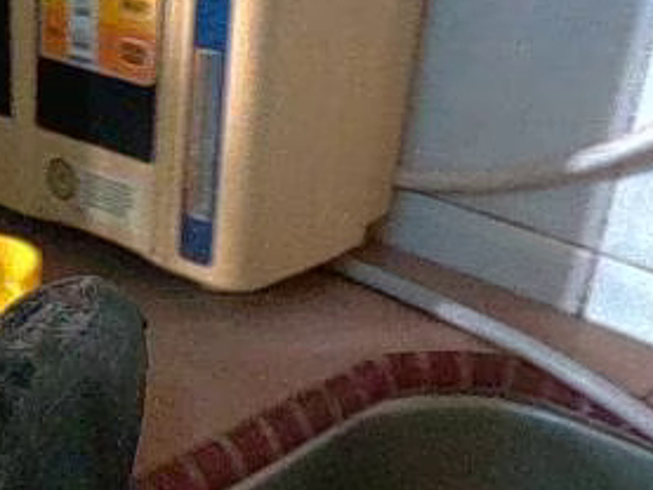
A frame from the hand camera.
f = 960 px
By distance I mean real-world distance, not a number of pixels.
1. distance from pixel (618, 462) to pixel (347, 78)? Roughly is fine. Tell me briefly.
The estimated distance from pixel (347, 78) to pixel (618, 462) is 20 cm.
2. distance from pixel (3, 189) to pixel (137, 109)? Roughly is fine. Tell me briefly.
The estimated distance from pixel (137, 109) to pixel (3, 189) is 10 cm.
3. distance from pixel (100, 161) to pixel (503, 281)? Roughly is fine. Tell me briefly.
The estimated distance from pixel (503, 281) to pixel (100, 161) is 21 cm.
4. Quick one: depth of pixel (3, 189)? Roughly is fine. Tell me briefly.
Pixel (3, 189) is at a depth of 45 cm.
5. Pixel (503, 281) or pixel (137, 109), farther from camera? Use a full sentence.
Between pixel (503, 281) and pixel (137, 109), the more distant from the lens is pixel (503, 281).
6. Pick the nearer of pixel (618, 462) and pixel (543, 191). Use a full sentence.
Measured from the camera, the closer of pixel (618, 462) and pixel (543, 191) is pixel (618, 462).
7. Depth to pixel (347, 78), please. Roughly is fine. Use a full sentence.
As far as I can tell, pixel (347, 78) is 42 cm from the camera.
